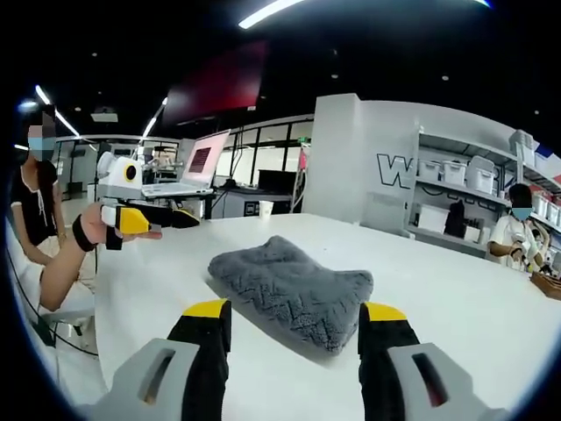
Query: quick check: the surface at column 359, row 119 or the surface at column 279, row 286 closer to cam?
A: the surface at column 359, row 119
B: the surface at column 279, row 286
Result: B
Query: Kindly provide the distance between the surface at column 386, row 339 and the surface at column 279, row 286.
A: 0.2 feet
B: 0.3 feet
C: 0.6 feet
D: 0.1 feet
Result: C
Query: Is the surface at column 428, row 201 less than 10 feet out from the lens?
A: No
B: Yes
Result: B
Query: Estimate the real-world distance between the surface at column 428, row 201 and the surface at column 281, row 164.
A: 9.9 feet
B: 15.8 feet
Result: A
